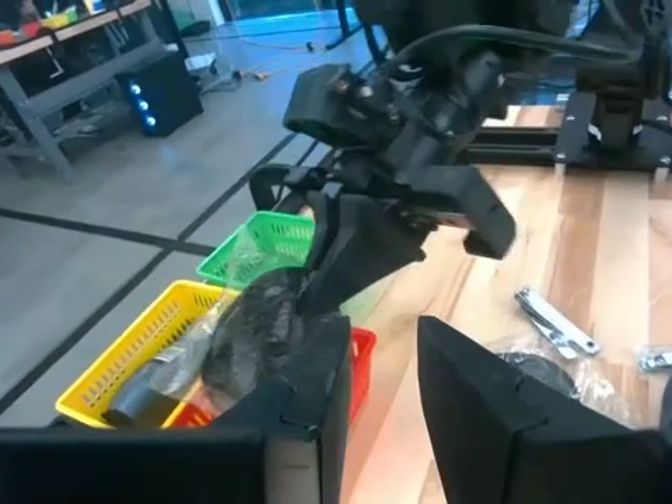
Prompt: How far apart are point column 235, row 417 and point column 133, row 255 in real space, point to point in feet?
Response: 8.1

Prompt: I need to know which is nearer the camera, point column 144, row 129 or point column 366, row 157.
Response: point column 366, row 157

Prompt: What depth would a depth sensor at the camera report for point column 235, row 417 in feet?
Response: 0.2

Prompt: point column 39, row 283 or point column 214, row 290 nearer to camera
Response: point column 214, row 290

